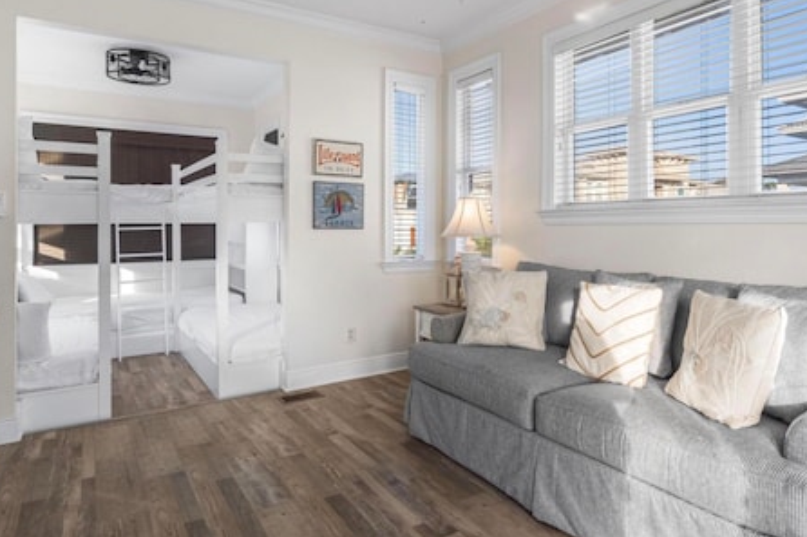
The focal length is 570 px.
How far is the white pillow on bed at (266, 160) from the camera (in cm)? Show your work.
Endpoints: (262, 136), (262, 176)
Physical span ≈ 30.2 cm
Span in pixels = 176 − 136 = 40 px
Depth = focal length × physical span ÷ span in pixels = 570 × 30.2 ÷ 40 = 430.4 cm
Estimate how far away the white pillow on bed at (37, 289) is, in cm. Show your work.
Endpoints: (18, 296), (53, 296)
Physical span ≈ 22.7 cm
Span in pixels = 53 − 18 = 35 px
Depth = focal length × physical span ÷ span in pixels = 570 × 22.7 ÷ 35 = 369.7 cm
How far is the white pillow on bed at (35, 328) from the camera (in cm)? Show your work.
Endpoints: (34, 301), (33, 361)
Physical span ≈ 35.3 cm
Span in pixels = √((34 − 33)² + (361 − 301)²) = 60 px
Depth = focal length × physical span ÷ span in pixels = 570 × 35.3 ÷ 60 = 335.4 cm
